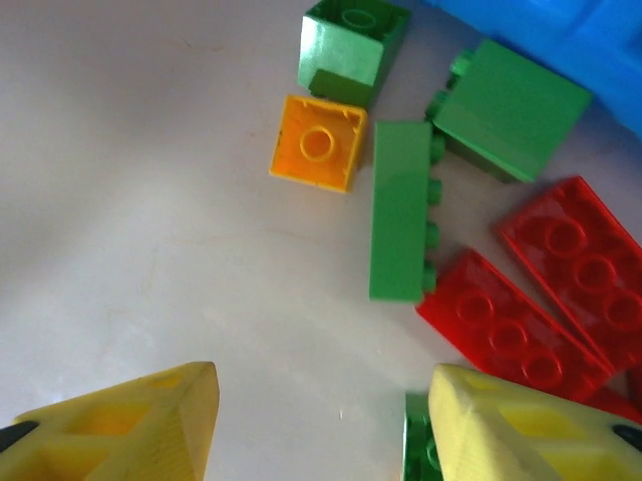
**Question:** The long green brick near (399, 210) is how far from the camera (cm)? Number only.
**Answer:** 13.9

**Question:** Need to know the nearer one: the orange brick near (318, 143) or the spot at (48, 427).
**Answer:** spot at (48, 427)

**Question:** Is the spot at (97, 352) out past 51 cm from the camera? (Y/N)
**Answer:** N

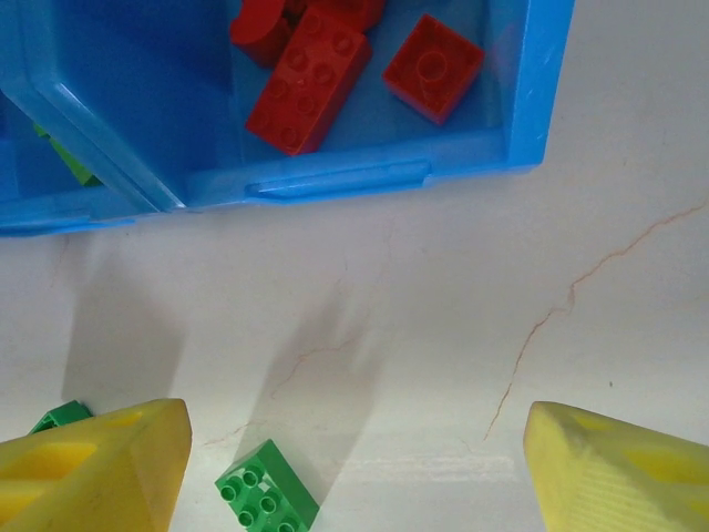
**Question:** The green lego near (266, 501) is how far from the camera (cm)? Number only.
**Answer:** 22.4

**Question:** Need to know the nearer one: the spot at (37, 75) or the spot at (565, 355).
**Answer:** spot at (37, 75)

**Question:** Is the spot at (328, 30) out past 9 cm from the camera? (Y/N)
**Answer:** Y

